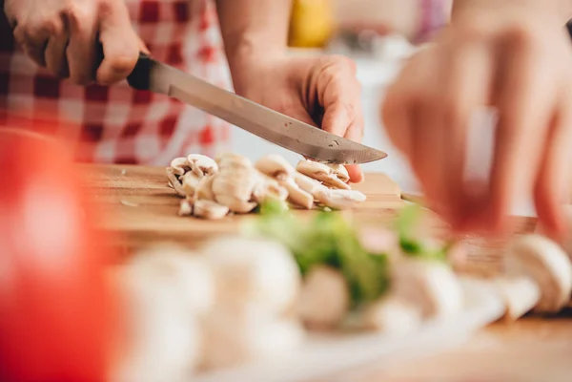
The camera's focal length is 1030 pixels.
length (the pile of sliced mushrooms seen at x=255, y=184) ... 5 in
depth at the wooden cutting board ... 28 in
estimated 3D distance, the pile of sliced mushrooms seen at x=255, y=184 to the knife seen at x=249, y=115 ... 4 in
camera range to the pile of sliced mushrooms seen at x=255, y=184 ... 27 in
